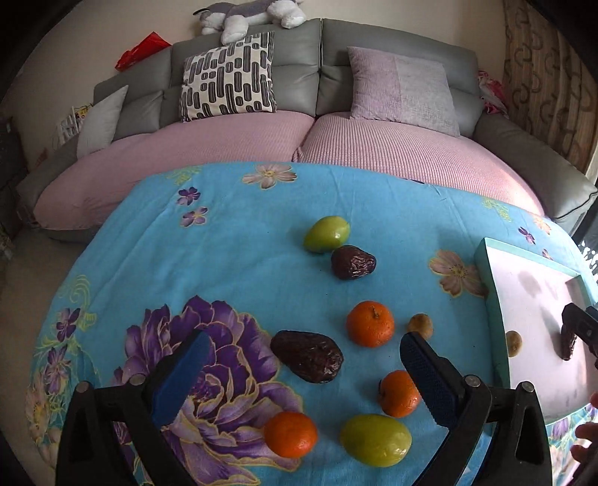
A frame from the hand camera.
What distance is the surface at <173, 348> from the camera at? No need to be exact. roughly 169 millimetres
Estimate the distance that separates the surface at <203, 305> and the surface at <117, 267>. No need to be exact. roughly 151 millimetres
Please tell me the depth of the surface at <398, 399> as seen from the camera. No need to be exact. roughly 128 millimetres
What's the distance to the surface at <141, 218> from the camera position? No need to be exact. roughly 287 millimetres
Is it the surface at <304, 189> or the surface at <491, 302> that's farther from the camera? the surface at <304, 189>
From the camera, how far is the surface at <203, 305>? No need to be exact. roughly 202 millimetres
